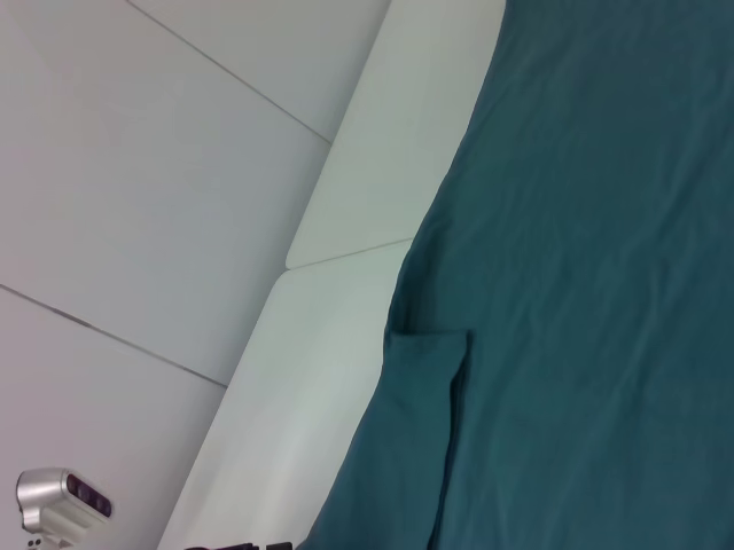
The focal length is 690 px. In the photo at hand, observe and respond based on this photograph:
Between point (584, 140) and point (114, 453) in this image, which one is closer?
point (584, 140)

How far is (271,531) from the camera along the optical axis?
629 mm

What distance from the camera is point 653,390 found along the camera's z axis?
0.382m

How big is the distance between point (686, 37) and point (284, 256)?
1.953 ft

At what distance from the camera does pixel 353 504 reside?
53.1 centimetres

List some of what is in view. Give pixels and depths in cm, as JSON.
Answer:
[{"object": "shirt", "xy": [574, 229], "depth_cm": 49.6}]

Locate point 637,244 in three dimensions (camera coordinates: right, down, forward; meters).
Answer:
(0.166, -0.021, 0.442)

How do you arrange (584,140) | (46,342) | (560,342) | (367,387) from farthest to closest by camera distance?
(46,342) > (367,387) > (584,140) > (560,342)

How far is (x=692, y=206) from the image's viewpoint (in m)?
0.422

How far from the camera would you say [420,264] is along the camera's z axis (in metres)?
0.623

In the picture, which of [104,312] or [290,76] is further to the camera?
[290,76]

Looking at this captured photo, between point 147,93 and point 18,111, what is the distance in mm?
150

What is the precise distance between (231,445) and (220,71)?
0.489 m

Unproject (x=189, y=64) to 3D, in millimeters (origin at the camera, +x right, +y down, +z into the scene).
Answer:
(-239, -277, 909)

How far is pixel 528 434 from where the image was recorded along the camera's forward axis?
43.7cm

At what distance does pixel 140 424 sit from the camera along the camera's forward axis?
0.854 m

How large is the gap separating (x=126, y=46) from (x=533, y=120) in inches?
21.18

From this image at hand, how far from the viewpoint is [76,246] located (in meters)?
0.823
